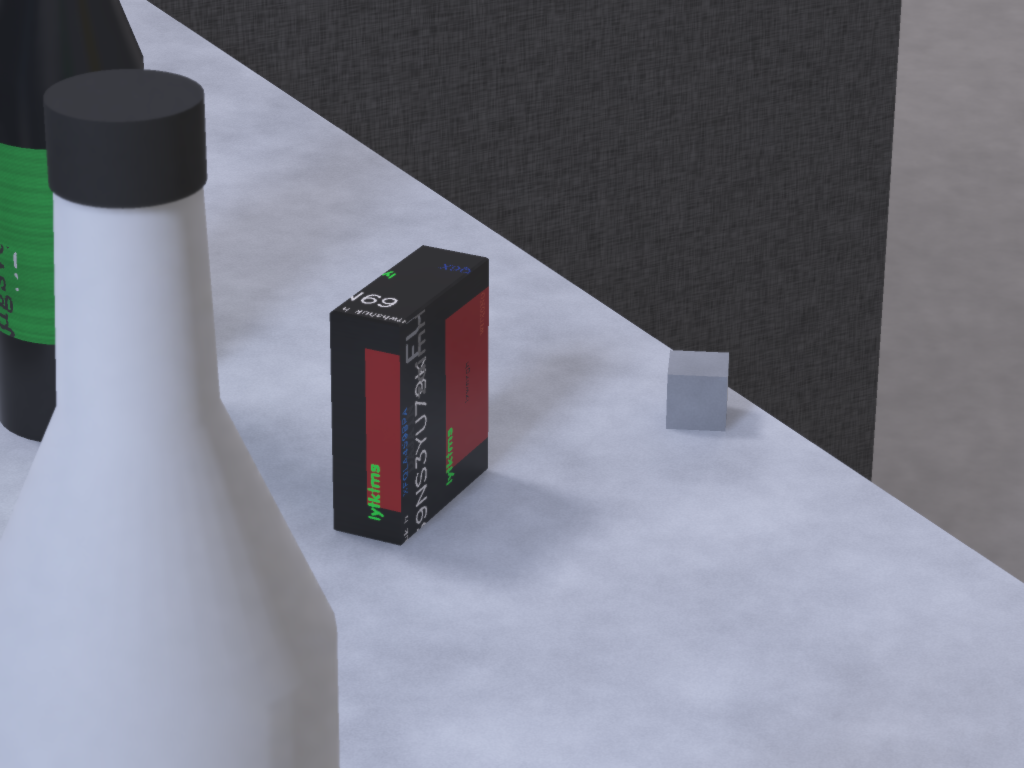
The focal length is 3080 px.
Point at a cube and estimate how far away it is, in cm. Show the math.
Location: (697, 390)
Edge pixels: (695, 429), (698, 351)
Span in the image = sqrt((698 - 695)**2 + (429 - 351)**2) = 78 px
Real span ~ 3.0 cm
Depth = focal length * real span / span in the image = 3080 * 3.0 / 78 = 118.5 cm
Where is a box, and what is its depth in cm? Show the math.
Location: (409, 393)
Edge pixels: (409, 255), (409, 537)
Span in the image = 537 - 255 = 282 px
Real span ~ 9.9 cm
Depth = focal length * real span / span in the image = 3080 * 9.9 / 282 = 108.1 cm
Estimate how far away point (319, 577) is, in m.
1.038
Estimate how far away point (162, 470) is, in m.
0.590
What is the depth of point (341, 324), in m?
1.034
